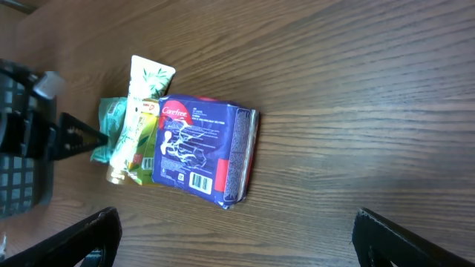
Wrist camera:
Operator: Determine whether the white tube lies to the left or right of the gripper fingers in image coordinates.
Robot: Left
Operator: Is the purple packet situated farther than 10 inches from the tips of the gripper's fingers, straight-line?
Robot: No
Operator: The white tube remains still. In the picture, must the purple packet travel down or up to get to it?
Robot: Up
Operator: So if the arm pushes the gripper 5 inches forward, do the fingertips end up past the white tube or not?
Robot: No
